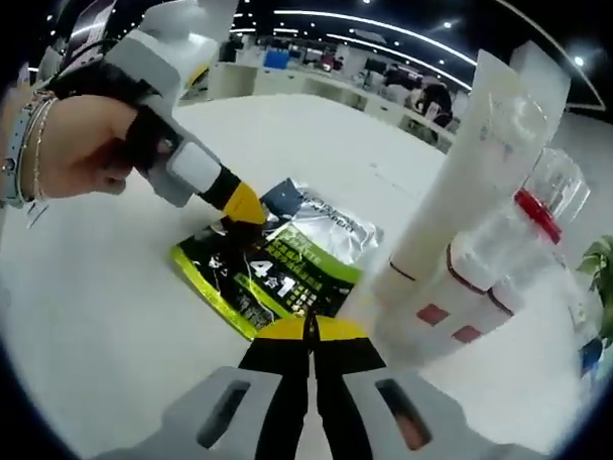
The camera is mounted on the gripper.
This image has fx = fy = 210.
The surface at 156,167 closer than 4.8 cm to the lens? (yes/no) no
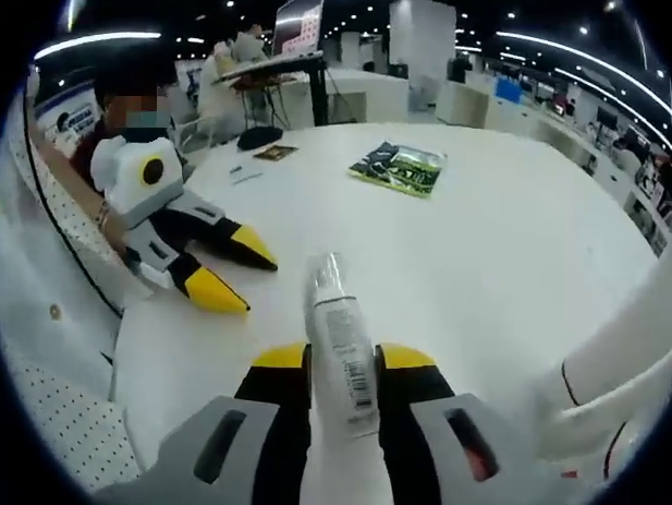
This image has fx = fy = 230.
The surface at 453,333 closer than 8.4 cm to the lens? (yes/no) no
